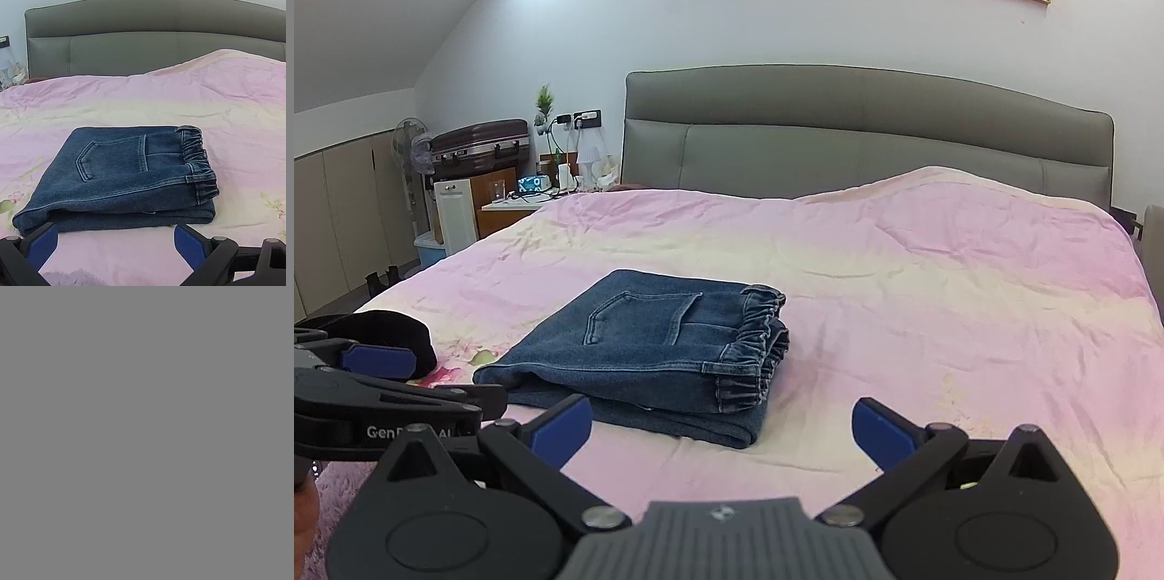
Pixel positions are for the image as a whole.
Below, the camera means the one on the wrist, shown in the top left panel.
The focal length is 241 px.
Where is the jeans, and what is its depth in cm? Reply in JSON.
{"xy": [119, 180], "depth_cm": 36.1}
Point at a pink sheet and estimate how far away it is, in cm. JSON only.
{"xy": [243, 121], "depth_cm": 62.2}
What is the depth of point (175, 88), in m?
0.86
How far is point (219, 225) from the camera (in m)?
0.33
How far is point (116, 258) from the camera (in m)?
0.30
